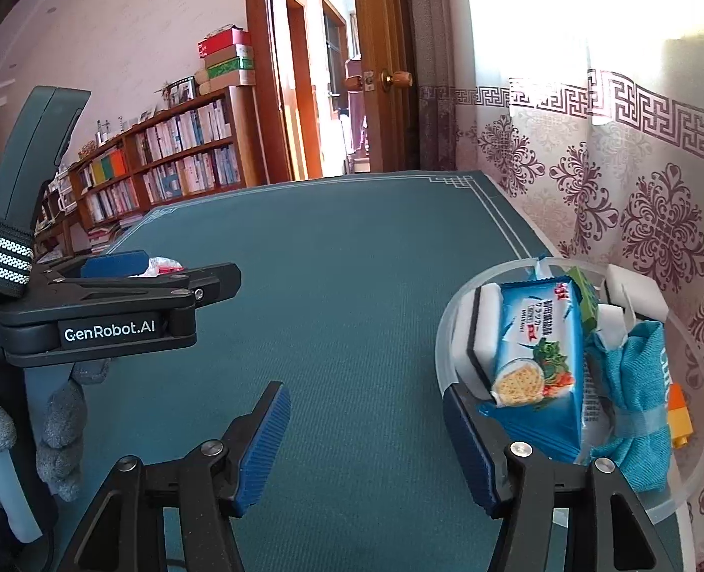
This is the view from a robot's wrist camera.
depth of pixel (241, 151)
Somewhere near 1338 mm.

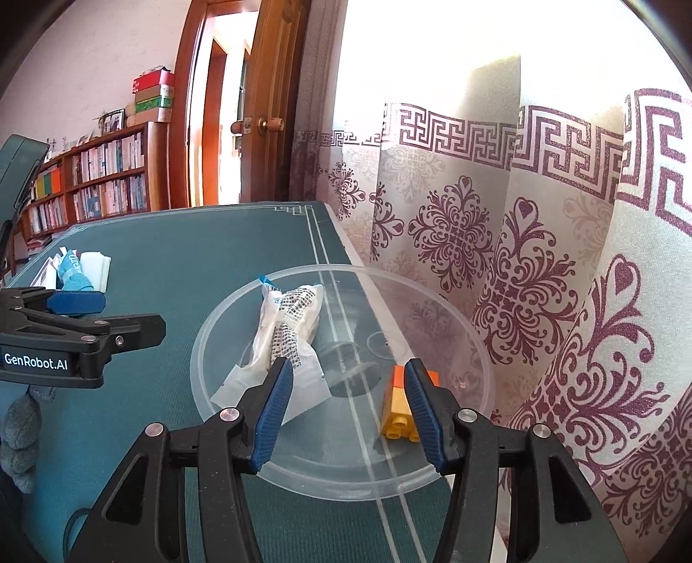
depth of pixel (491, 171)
Somewhere near 224 mm.

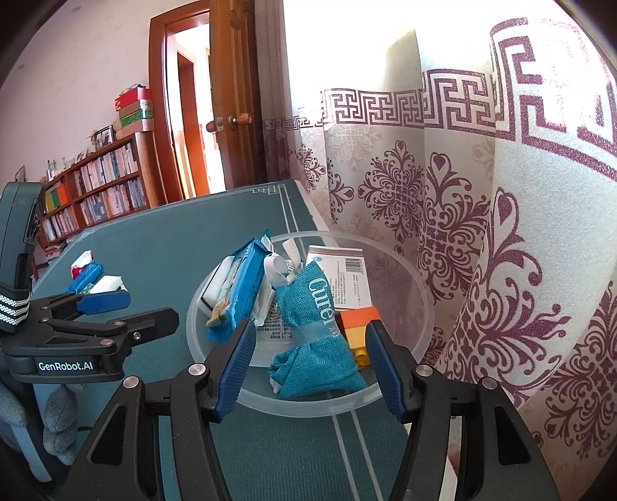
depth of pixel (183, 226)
Somewhere near 451 mm.

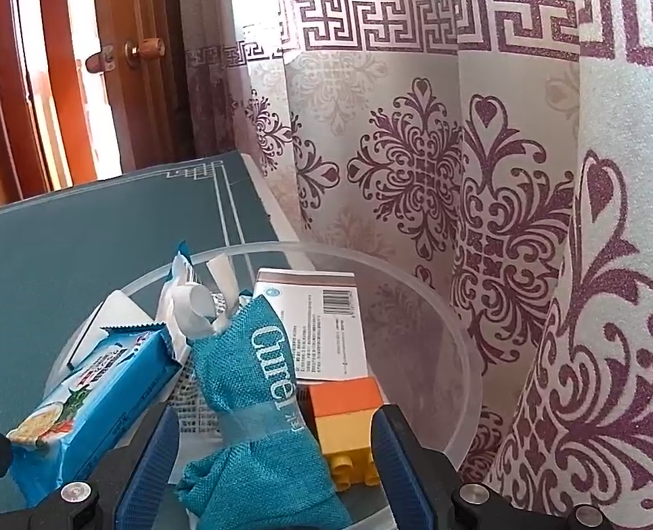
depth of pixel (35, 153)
Somewhere near 1318 mm.

